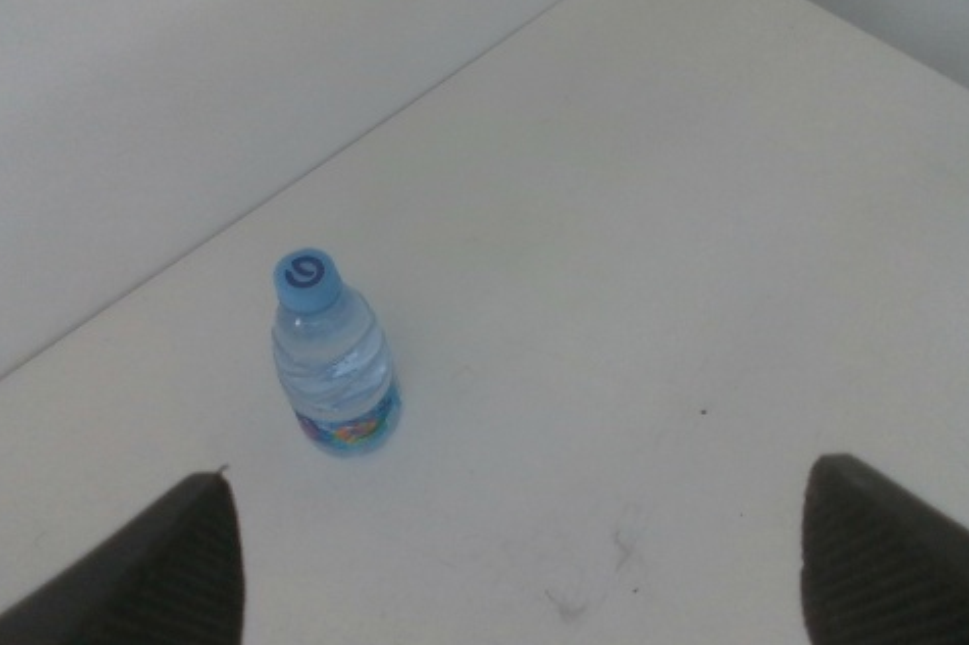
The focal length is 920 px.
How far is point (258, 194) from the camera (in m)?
0.695
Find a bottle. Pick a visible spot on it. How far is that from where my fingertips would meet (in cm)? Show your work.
Where the fingertips would meet: pixel (519, 537), depth: about 11.9 cm
Bottle: pixel (329, 339), depth: about 47.7 cm
Forward = object depth - fingertip depth = 47.7 - 11.9 = 35.8 cm
Right of the fingertips: about -8.6 cm
Down from the fingertips: about -0.9 cm
Distance = sqrt(forward^2 + right^2 + down^2) = sqrt(35.8^2 + (-8.6)^2 + (-0.9)^2) = 36.8 cm
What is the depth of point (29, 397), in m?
0.625
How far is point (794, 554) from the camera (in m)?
0.534
